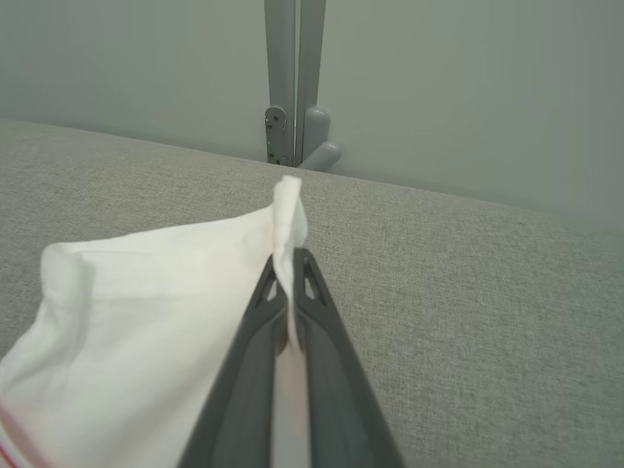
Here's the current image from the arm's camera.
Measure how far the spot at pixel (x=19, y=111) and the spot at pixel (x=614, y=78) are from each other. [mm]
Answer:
I get 987 millimetres.
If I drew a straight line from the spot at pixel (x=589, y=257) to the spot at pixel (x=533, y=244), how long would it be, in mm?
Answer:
About 37 millimetres, straight-line.
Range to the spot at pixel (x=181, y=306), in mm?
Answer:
Estimated at 167 millimetres.
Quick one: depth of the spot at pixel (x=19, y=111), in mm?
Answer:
That's 600 millimetres.
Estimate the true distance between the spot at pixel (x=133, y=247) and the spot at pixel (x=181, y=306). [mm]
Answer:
approx 53 millimetres
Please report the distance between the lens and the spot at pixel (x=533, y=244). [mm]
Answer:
That's 232 millimetres.
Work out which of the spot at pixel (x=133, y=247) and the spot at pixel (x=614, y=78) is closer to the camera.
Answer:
Pretty sure it's the spot at pixel (x=133, y=247).
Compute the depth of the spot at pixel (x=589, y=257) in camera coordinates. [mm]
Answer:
About 230 millimetres from the camera.
